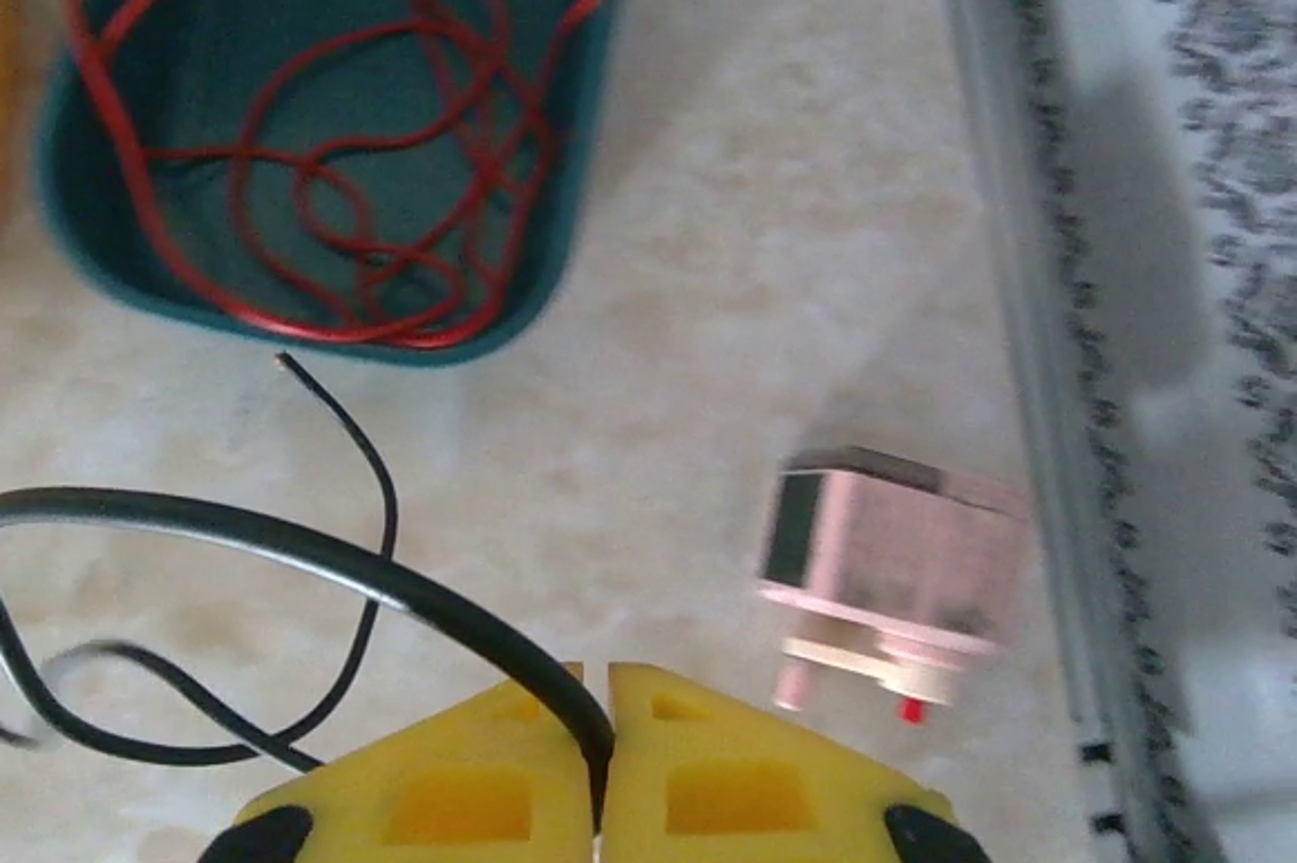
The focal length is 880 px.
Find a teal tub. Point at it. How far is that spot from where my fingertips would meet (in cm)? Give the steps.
Where the fingertips would meet: at (587, 712), depth ≈ 9.3 cm
Teal tub: at (587, 126), depth ≈ 29.0 cm
Ahead = object depth - fingertip depth = 29.0 - 9.3 = 19.7 cm
Right of the fingertips ≈ 0.1 cm
Down from the fingertips ≈ -11.9 cm
Total distance = sqrt(ahead^2 + right^2 + down^2) = sqrt(19.7^2 + 0.1^2 + (-11.9)^2) = 23.0 cm
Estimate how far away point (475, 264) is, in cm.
33.5
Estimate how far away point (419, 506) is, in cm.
32.5
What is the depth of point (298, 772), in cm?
30.3
